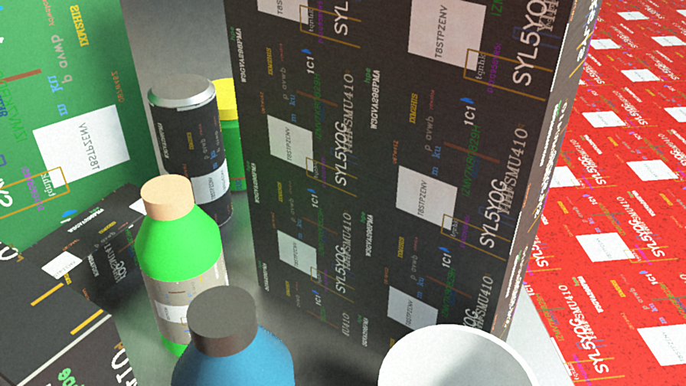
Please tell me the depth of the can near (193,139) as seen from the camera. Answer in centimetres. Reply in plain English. The estimated depth of the can near (193,139) from the camera is 45.5 centimeters.
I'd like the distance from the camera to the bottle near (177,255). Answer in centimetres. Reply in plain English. The bottle near (177,255) appears at a camera distance of 35.3 centimeters.
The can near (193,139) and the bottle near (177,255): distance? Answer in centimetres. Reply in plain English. The real-world distance between the can near (193,139) and the bottle near (177,255) is approximately 13.1 centimeters.
